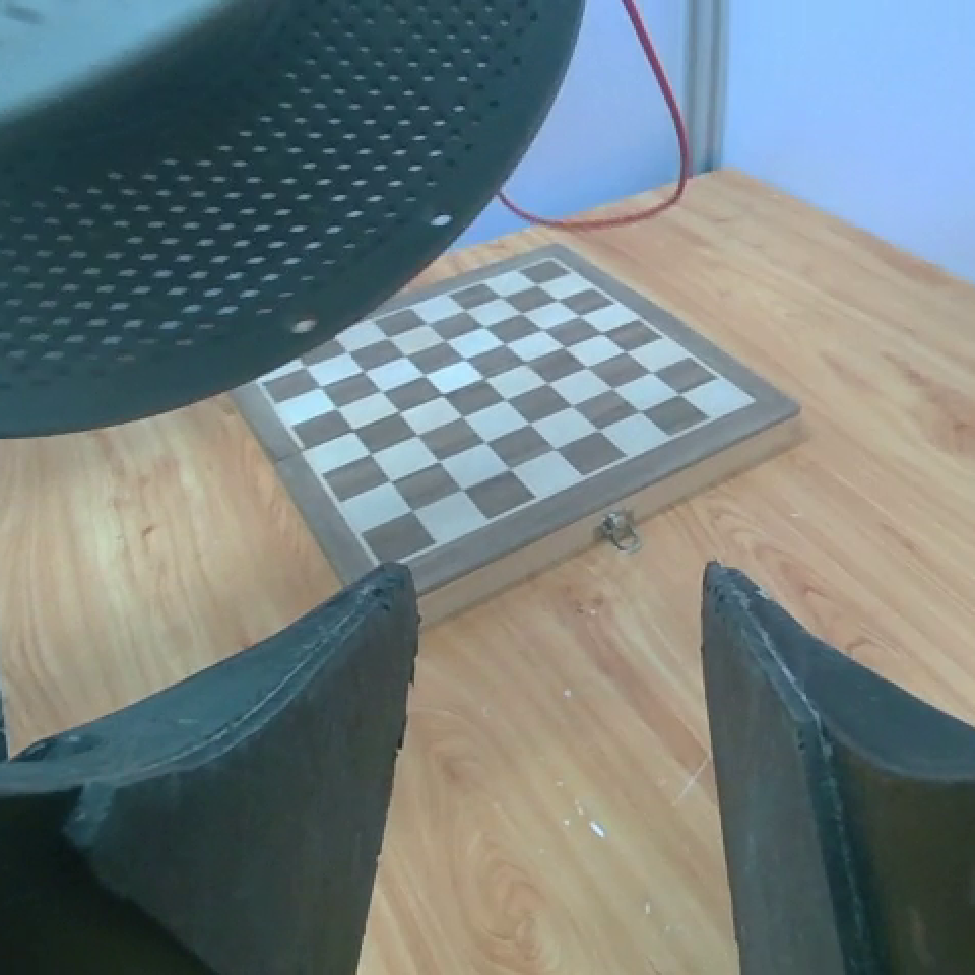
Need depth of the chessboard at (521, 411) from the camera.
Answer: 0.544 meters.
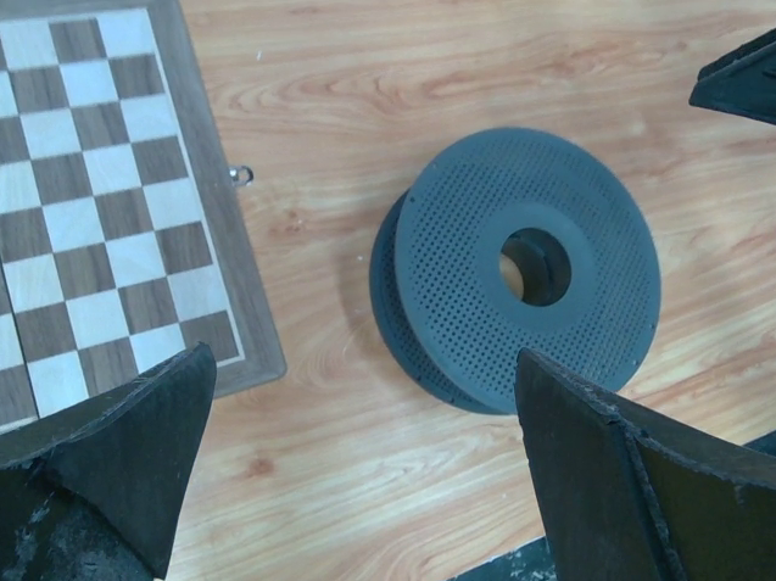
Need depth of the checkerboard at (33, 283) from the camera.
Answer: 0.311 meters.
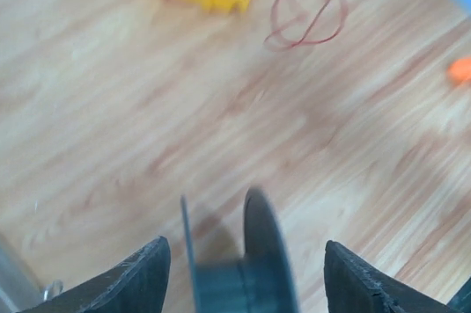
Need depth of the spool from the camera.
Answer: 0.300 meters.
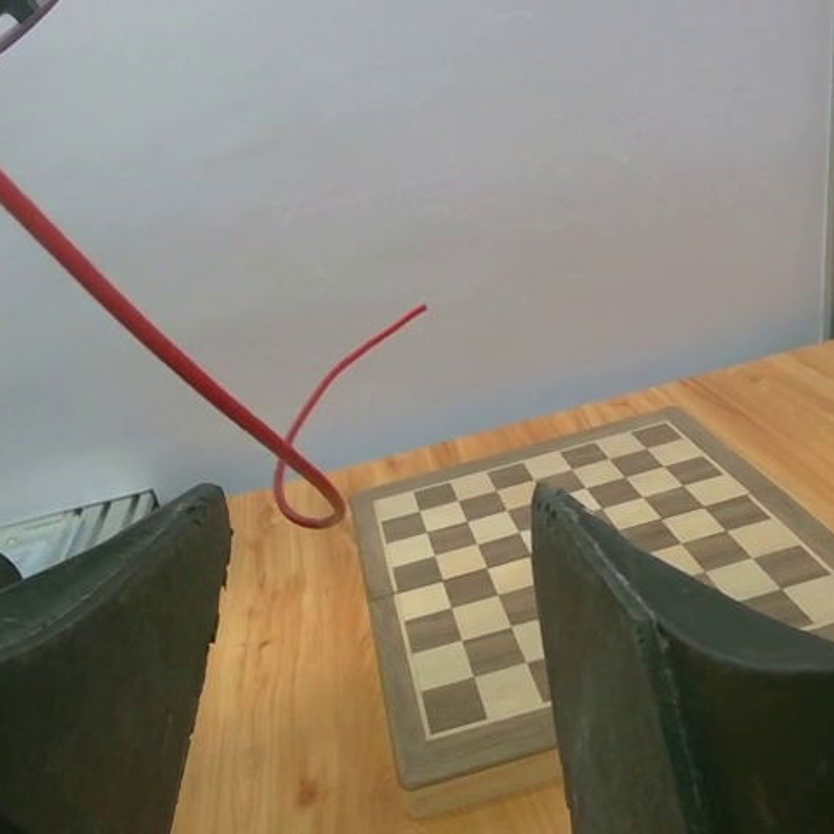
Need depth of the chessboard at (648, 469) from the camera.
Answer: 0.557 meters.
